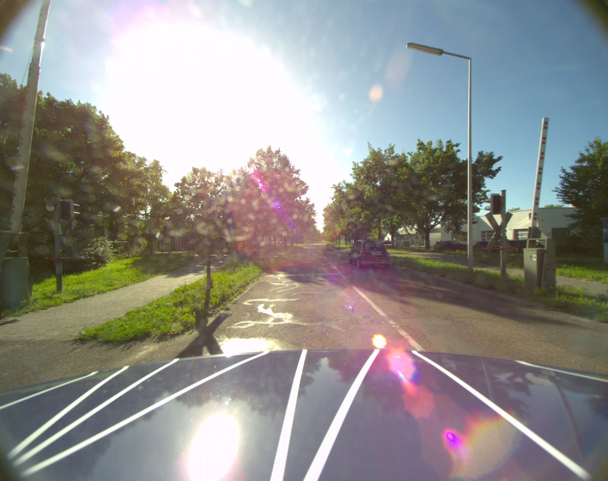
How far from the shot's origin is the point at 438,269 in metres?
9.84

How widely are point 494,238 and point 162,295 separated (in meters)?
10.4

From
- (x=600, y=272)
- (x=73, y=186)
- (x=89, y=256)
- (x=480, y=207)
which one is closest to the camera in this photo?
(x=600, y=272)

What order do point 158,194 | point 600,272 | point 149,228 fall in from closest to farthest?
1. point 600,272
2. point 158,194
3. point 149,228

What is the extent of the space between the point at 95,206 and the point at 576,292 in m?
26.3

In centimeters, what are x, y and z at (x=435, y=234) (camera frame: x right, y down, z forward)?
(3196, -191, 5221)

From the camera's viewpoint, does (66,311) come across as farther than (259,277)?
No

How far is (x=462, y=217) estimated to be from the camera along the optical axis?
2437 cm

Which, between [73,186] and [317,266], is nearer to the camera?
[317,266]

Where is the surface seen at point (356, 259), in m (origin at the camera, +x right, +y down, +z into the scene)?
(2.70, 0.86, 11.18)

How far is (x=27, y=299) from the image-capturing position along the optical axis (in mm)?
5300

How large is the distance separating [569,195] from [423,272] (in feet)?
56.9

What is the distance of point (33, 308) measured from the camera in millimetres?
5262

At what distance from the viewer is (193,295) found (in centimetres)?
594

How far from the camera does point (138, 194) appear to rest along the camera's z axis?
19998mm

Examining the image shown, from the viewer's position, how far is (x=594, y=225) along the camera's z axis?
15.7 metres

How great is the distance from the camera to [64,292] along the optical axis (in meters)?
6.48

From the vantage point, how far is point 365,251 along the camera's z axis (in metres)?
9.99

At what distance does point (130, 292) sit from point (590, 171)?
30.5 metres

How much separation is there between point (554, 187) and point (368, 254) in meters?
21.0

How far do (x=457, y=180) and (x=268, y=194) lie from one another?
2213 cm

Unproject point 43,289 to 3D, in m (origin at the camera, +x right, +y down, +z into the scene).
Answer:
(-9.00, 1.61, 7.35)

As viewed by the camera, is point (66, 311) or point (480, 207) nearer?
point (66, 311)
